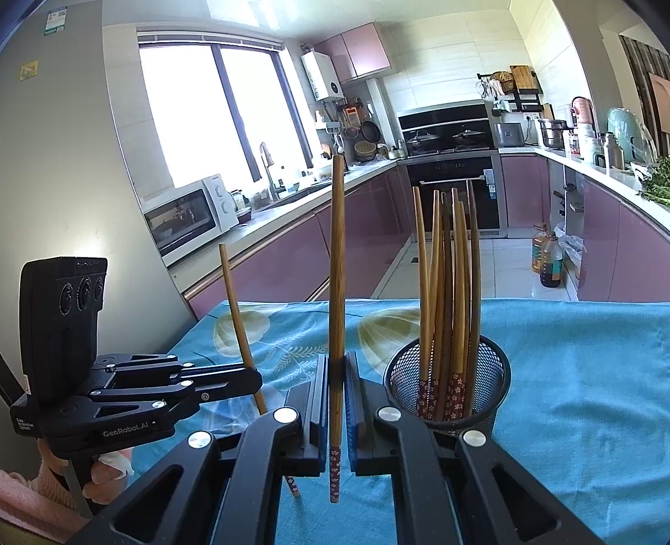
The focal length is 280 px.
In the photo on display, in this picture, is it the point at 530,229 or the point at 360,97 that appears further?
the point at 360,97

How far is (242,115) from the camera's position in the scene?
1691 mm

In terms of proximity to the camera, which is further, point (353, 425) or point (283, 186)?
point (283, 186)

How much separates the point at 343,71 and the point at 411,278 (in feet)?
6.98

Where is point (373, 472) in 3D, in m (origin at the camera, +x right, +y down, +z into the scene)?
(0.011, 0.056, 0.062)

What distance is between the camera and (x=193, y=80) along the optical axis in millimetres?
1293

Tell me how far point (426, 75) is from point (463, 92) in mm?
395

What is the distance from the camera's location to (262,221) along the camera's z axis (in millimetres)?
1050

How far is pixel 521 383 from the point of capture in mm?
216

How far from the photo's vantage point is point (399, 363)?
0.627 ft

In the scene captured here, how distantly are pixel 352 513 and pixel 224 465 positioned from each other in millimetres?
178

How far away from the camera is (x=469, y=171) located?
1967 mm

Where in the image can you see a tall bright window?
(206, 114)

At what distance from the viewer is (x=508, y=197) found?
1898 mm

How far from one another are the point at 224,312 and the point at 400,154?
242.5cm

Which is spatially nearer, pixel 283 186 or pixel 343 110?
pixel 283 186

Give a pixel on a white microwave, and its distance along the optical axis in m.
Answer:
[188, 215], 0.892 m

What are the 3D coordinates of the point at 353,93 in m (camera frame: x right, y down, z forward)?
(0.200, -1.916, 2.494)

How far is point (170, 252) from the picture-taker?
83.0 centimetres
